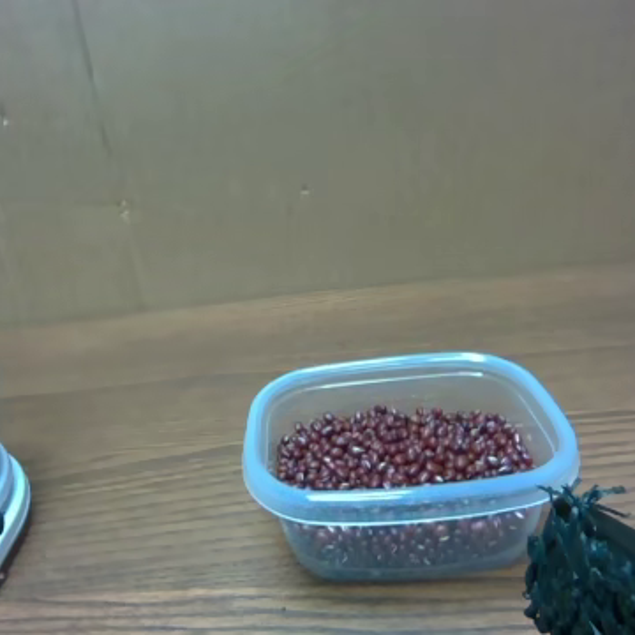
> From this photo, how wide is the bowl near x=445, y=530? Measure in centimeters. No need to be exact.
Approx. 15 centimeters
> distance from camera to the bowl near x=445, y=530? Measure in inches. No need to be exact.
Approx. 10 inches
